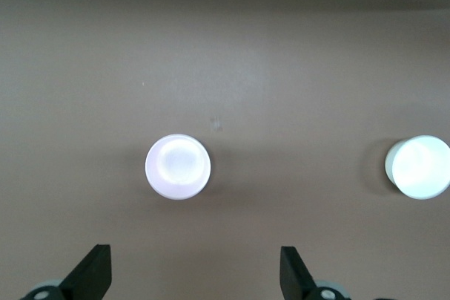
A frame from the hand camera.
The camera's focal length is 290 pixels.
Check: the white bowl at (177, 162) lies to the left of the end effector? yep
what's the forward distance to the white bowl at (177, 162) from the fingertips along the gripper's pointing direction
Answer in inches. around 15.7 in
